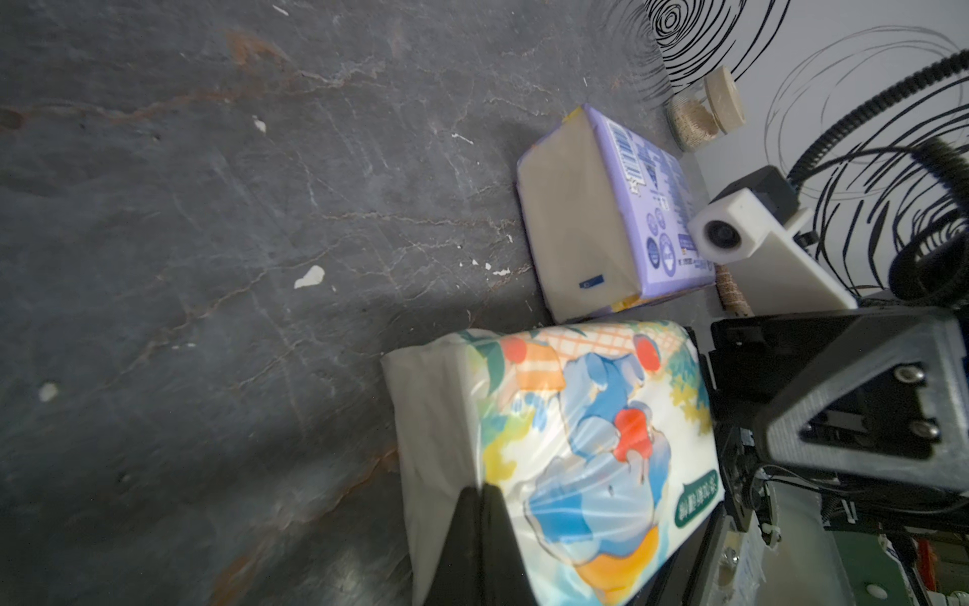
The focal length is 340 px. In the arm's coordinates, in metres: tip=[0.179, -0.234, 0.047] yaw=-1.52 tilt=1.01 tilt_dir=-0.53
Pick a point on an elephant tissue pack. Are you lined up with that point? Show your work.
Elephant tissue pack: pixel (567, 415)
Where the gripper would land if lowered vertically: (412, 482)
Gap right in the image ≈ 0.026 m
Gap up in the image ≈ 0.021 m
Image right, in the arm's axes = (cos(yaw), sin(yaw)) = (cos(-1.52), sin(-1.52)) = (0.051, -0.999)
Image up, in the arm's axes = (-sin(yaw), cos(yaw)) = (0.999, 0.051)
Move = gap right * image right + gap up * image up = 0.026 * (0.051, -0.999) + 0.021 * (0.999, 0.051) = (0.022, -0.025) m
Target = tip + move = (0.179, -0.234) + (0.022, -0.025) = (0.201, -0.259) m
Length of the move = sqrt(0.022^2 + (-0.025)^2) = 0.033 m
Lined up (within 0.02 m)? 0.033 >= 0.02, so no
